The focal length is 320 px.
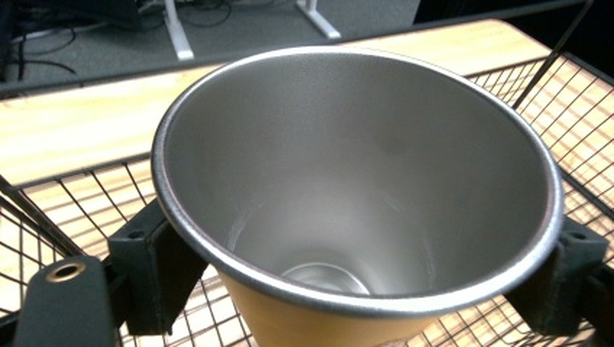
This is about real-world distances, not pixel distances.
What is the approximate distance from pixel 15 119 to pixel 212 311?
22.5 centimetres

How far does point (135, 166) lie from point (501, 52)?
441 mm

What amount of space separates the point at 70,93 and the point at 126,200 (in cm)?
13.4

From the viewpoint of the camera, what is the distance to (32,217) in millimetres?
140

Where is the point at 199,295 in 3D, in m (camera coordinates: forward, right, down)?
(0.179, -0.062, 0.070)

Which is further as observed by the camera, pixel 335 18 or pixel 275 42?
pixel 335 18

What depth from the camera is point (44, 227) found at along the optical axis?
14.6cm

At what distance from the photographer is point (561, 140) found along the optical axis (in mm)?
303

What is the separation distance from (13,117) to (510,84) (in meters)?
0.479

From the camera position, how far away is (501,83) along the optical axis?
0.357m

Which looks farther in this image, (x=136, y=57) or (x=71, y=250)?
(x=136, y=57)

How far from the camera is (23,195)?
13.1cm

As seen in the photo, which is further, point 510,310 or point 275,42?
point 275,42

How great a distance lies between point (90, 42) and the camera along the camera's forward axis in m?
1.398

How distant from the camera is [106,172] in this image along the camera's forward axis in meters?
0.227

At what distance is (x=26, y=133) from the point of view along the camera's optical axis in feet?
0.782

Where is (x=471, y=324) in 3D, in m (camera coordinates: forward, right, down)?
(0.186, 0.098, 0.090)

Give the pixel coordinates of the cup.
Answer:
(348, 174)
